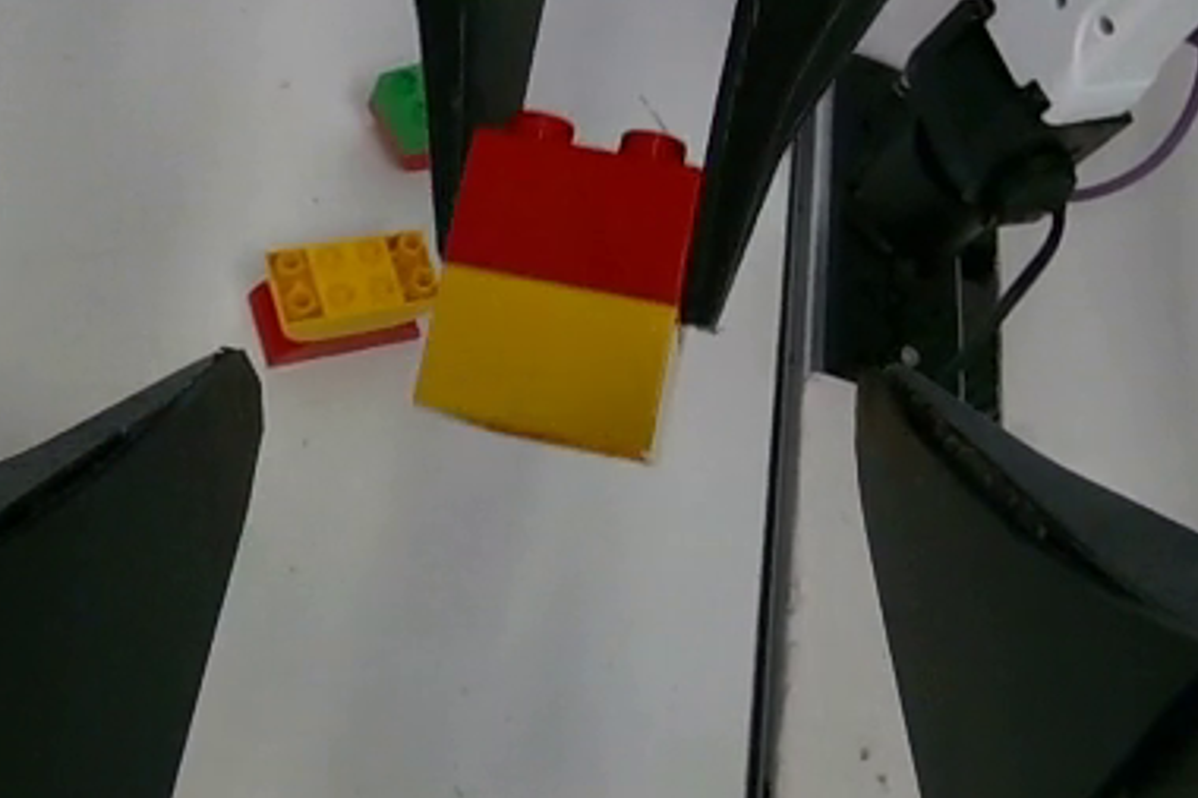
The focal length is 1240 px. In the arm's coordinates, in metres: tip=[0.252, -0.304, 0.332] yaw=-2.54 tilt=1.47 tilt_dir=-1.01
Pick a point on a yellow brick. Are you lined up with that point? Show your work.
Yellow brick: pixel (524, 357)
Where the gripper would land, going straight down: (528, 414)
Gap right in the picture ~ -0.001 m
Gap up in the picture ~ 0.007 m
Picture right, in the arm's axes = (cos(yaw), sin(yaw)) = (cos(-2.54), sin(-2.54)) = (-0.824, -0.566)
Picture up, in the arm's axes = (-sin(yaw), cos(yaw)) = (0.566, -0.824)
Move = gap right * picture right + gap up * picture up = -0.001 * (-0.824, -0.566) + 0.007 * (0.566, -0.824) = (0.005, -0.005) m
Target = tip + move = (0.252, -0.304) + (0.005, -0.005) = (0.257, -0.309) m
Distance to move = sqrt(0.005**2 + (-0.005)**2) = 0.007 m
Lined up (within 0.02 m)? 0.007 < 0.02, so yes
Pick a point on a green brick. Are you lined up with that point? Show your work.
Green brick: pixel (398, 105)
Where the gripper would land, going straight down: (528, 414)
Gap right in the picture ~ 0.019 m (measured in the arm's xy plane; from this camera angle, the point appears left of the landing spot)
Gap up in the picture ~ 0.259 m
Picture right, in the arm's axes = (cos(yaw), sin(yaw)) = (cos(-2.54), sin(-2.54)) = (-0.824, -0.566)
Picture up, in the arm's axes = (-sin(yaw), cos(yaw)) = (0.566, -0.824)
Move = gap right * picture right + gap up * picture up = 0.019 * (-0.824, -0.566) + 0.259 * (0.566, -0.824) = (0.131, -0.224) m
Target = tip + move = (0.252, -0.304) + (0.131, -0.224) = (0.383, -0.528) m
Distance to move = sqrt(0.131**2 + (-0.224)**2) = 0.259 m
Lined up (within 0.02 m)? 0.259 >= 0.02, so no
